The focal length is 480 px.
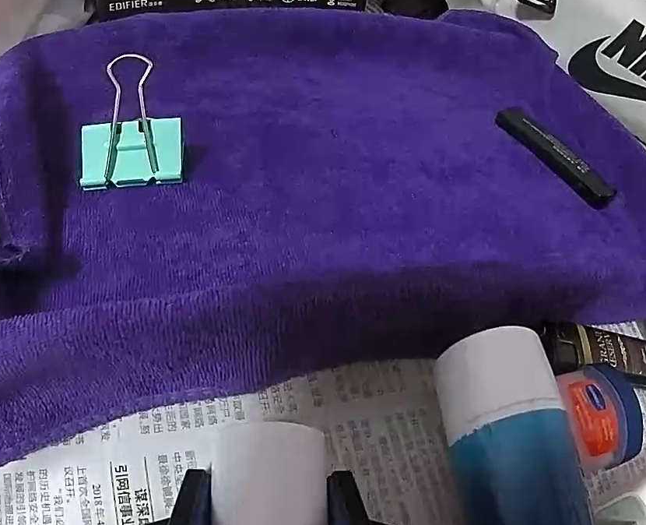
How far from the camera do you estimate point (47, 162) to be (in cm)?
17.5

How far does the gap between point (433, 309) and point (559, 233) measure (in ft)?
0.386

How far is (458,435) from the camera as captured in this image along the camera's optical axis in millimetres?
115

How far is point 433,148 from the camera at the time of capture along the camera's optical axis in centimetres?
23.4

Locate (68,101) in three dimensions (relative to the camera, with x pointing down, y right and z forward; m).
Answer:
(-0.090, -0.126, 0.213)

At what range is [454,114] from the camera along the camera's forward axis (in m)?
0.264

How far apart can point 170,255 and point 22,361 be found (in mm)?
71

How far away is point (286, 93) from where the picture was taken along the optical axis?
24.7cm

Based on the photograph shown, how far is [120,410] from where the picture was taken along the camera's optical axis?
121mm

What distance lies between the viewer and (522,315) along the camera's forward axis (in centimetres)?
15.1

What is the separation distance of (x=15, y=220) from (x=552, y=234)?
224 millimetres

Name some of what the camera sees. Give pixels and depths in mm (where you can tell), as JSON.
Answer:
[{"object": "black-and-gold tube", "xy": [614, 357], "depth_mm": 160}, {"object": "white cylinder", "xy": [269, 493], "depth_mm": 96}, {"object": "orange label", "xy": [604, 419], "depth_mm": 129}, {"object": "flat black bar", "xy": [556, 156], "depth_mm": 241}, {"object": "pale Nike bag", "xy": [626, 26]}, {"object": "teal binder clip", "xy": [131, 150], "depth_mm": 178}]

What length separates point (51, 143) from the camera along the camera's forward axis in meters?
0.186

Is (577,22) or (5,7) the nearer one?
(5,7)

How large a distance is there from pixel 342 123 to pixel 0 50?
0.237 meters

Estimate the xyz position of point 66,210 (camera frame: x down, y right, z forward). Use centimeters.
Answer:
(-2.4, -9.9, 16.9)

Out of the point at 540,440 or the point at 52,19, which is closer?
the point at 540,440

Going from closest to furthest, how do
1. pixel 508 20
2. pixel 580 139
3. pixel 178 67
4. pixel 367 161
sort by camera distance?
pixel 367 161
pixel 178 67
pixel 580 139
pixel 508 20
